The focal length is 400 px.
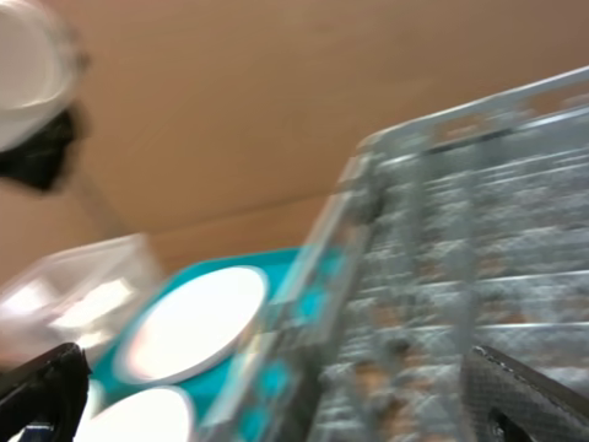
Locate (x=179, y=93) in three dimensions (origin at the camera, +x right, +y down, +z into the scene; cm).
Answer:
(-20.7, -22.9, 70.6)

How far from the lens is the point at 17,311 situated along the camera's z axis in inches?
27.85

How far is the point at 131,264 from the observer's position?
1.968 feet

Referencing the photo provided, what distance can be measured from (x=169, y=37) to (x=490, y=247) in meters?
0.58

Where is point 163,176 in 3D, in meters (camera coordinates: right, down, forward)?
(-0.281, -0.096, 0.841)

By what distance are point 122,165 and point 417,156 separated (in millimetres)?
663

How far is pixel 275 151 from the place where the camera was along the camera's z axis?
0.69 meters

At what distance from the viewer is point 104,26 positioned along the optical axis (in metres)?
0.69

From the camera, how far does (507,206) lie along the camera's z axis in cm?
40.5

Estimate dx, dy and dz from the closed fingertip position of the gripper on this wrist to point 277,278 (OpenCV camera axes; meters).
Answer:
(-0.016, 0.038, 0.410)

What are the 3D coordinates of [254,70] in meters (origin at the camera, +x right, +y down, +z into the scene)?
(-0.063, -0.238, 0.625)

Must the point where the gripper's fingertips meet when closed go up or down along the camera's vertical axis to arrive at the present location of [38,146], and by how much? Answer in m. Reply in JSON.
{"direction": "up", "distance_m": 0.093}

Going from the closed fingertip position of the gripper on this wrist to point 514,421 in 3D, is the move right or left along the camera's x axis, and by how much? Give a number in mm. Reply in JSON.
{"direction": "right", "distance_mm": 48}

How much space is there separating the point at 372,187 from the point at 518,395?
1.335ft

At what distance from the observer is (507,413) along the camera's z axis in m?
0.08

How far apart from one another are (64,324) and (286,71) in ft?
1.61

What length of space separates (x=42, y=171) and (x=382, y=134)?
0.38 meters

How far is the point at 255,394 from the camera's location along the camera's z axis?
0.24m

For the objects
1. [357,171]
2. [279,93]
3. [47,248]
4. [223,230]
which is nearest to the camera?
[357,171]

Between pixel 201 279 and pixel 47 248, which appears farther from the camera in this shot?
pixel 47 248

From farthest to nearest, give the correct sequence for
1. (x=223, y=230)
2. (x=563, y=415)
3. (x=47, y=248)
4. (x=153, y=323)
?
1. (x=47, y=248)
2. (x=223, y=230)
3. (x=153, y=323)
4. (x=563, y=415)

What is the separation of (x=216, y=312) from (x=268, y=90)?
35.7cm

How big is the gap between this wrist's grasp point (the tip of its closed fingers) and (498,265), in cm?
30.5

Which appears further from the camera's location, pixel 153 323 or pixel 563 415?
pixel 153 323

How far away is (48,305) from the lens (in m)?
0.75

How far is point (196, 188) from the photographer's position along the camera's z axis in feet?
2.69

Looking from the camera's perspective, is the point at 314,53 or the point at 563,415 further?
the point at 314,53
